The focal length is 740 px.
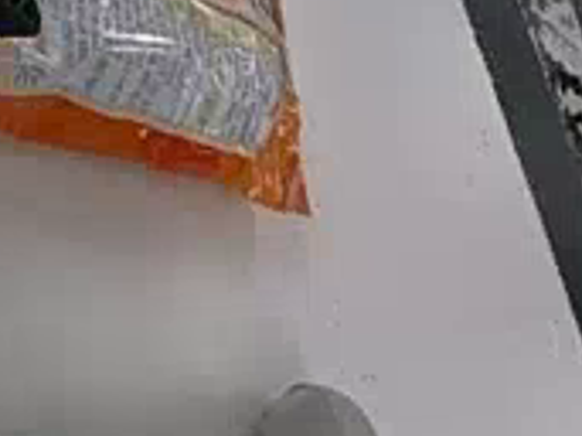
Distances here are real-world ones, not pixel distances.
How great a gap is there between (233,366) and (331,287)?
0.249 feet

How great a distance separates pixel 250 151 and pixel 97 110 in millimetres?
67

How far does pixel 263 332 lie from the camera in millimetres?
334

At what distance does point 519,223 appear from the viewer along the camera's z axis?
1.662 ft

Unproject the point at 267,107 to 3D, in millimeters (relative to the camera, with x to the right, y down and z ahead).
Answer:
(-10, -45, 307)

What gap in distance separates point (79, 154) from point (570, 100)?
7.760ft

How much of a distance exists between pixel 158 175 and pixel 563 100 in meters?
2.299

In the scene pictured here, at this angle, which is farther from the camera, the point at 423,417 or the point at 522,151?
the point at 522,151

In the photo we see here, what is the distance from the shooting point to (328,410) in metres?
0.261

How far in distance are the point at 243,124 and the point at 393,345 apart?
15.3 cm

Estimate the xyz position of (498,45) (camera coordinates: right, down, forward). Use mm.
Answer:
(630, -521, 2237)

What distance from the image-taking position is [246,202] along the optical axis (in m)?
0.355

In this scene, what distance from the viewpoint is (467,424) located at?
398mm

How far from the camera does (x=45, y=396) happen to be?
261mm

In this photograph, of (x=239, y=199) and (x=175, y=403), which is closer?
(x=175, y=403)

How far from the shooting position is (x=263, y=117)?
0.306 m

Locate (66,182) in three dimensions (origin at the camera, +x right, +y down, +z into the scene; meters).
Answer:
(-0.089, -0.014, 0.297)

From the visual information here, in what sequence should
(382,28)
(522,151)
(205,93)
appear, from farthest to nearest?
1. (522,151)
2. (382,28)
3. (205,93)

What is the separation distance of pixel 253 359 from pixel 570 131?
2230 millimetres

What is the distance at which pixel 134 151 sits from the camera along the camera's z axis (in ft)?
0.946

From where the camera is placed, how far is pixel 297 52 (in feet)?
1.389

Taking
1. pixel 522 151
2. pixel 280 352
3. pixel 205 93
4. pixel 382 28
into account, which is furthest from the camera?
pixel 522 151
